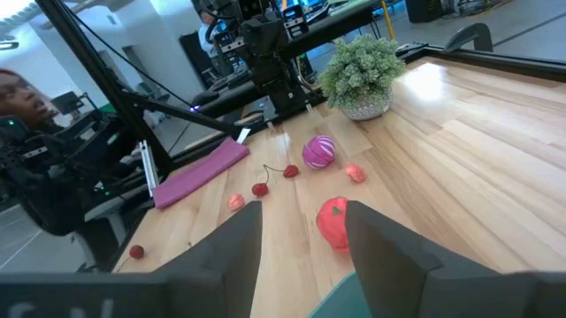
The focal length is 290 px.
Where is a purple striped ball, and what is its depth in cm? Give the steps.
Location: (317, 149)
Endpoints: (305, 164), (332, 141)
Span in pixels = sqrt((332 - 305)^2 + (164 - 141)^2) = 35 px
Real span: about 5.5 cm
Distance from the camera = focal length * real span / span in pixels = 290 * 5.5 / 35 = 45.6 cm
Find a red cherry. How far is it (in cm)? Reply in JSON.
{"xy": [260, 189], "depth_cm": 46.4}
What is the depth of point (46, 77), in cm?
355.7
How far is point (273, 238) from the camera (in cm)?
36.6
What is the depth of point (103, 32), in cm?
452.6
